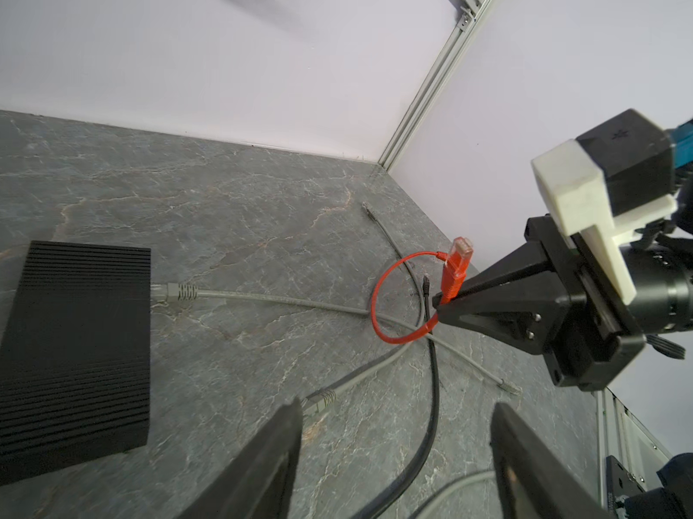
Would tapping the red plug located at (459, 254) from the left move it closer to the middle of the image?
no
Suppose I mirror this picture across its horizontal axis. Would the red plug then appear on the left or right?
right
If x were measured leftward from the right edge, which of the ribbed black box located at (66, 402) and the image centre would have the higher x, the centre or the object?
the object
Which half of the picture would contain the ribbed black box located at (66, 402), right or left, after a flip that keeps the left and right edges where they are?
left
